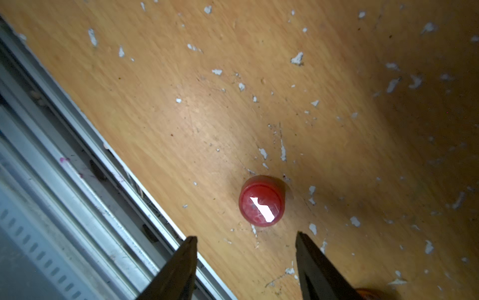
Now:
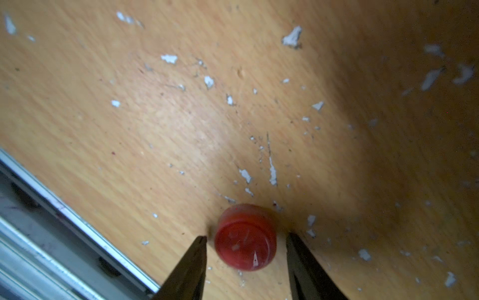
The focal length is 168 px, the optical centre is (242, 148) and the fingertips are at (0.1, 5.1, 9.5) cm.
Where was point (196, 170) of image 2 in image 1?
[228, 148]
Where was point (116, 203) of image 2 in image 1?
[168, 173]
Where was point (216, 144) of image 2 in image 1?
[244, 129]
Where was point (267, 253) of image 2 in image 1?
[278, 211]
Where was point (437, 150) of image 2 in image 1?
[403, 136]
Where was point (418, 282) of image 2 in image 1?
[401, 249]
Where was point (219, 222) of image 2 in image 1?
[242, 188]
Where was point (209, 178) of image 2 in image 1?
[237, 154]
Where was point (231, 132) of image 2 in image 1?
[254, 121]
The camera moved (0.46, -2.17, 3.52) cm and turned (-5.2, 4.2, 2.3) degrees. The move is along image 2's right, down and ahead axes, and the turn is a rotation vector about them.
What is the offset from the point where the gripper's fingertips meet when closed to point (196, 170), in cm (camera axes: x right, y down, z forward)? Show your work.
Match in image 1: (228, 148)
Lens distortion: small
With the camera's turn undone = (228, 148) rotated by (5.2, -4.2, -2.3) degrees = (215, 133)
Disparity in y = 133 - 170 = -37 px
Pixels from centre = 133 - 148 = -15 px
Depth = (focal length * move down - pixels from centre * move ahead) / disparity = (168 * (-2.17) - (-15) * 3.52) / (-37) = (-364.56 - (-52.8)) / (-37) = -311.76 / (-37) = 8.4 cm
Right of the camera = (x - centre x) * depth / focal length = (196 - 242) * 8.4 / 168 = -2.3 cm
Down from the camera = (y - centre y) * depth / focal length = (170 - 148) * 8.4 / 168 = 1.1 cm
Offset = (right, down, depth) - fingertips = (-2.3, 1.1, 8.4) - (0.1, 5.1, 9.5) = (-2.4, -4.0, -1.1) cm
Between the fingers? no
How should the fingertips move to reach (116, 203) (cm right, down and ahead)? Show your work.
Match in image 1: (168, 173)
Lens distortion: small
With the camera's turn undone = (168, 173) rotated by (5.2, -4.2, -2.3) degrees = (154, 161)
Disparity in y = 161 - 203 = -42 px
Pixels from centre = 161 - 148 = 13 px
Depth = (focal length * move down - pixels from centre * move ahead) / disparity = (168 * (-2.17) - 13 * 3.52) / (-42) = (-364.56 - 45.76) / (-42) = -410.32 / (-42) = 9.8 cm
Right of the camera: about -7.4 cm
Down from the camera: about 3.0 cm
Offset = (right, down, depth) - fingertips = (-7.4, 3.0, 9.8) - (0.1, 5.1, 9.5) = (-7.5, -2.1, 0.3) cm
Between the fingers? no
